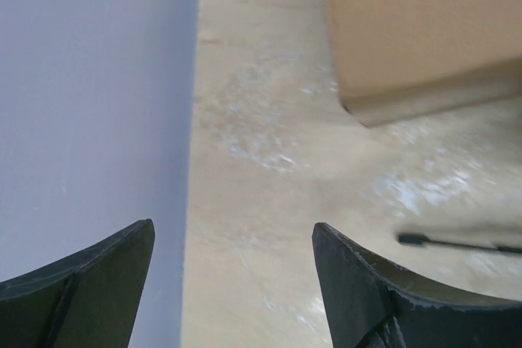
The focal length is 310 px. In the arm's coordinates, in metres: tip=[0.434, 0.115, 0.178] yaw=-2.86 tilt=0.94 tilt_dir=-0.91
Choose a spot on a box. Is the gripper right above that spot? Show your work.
Box: at (438, 51)
Spot straight below the gripper: (316, 204)
Error right in the picture: about 0.087 m
Error up in the picture: about 0.080 m
Picture right, in the arm's axes = (cos(yaw), sin(yaw)) = (cos(-2.86), sin(-2.86)) = (-0.961, -0.278)
Picture up, in the arm's axes = (-sin(yaw), cos(yaw)) = (0.278, -0.961)
Move = error right * picture right + error up * picture up = 0.087 * (-0.961, -0.278) + 0.080 * (0.278, -0.961) = (-0.061, -0.101) m
New position = tip + move = (0.434, 0.115) + (-0.061, -0.101) = (0.373, 0.014) m
Length of the move = sqrt((-0.061)^2 + (-0.101)^2) = 0.118 m
Lined up (within 0.02 m)? 0.118 >= 0.02, so no
